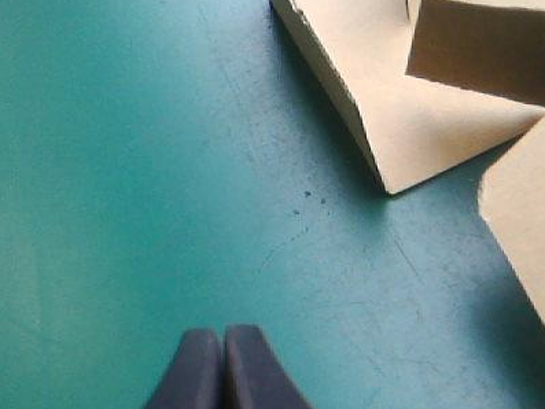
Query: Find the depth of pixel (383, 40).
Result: approx. 439 millimetres
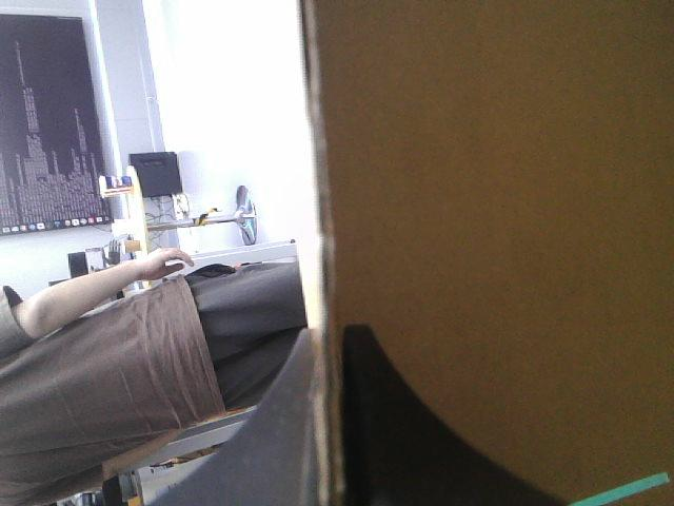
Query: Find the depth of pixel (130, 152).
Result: approx. 3606 millimetres
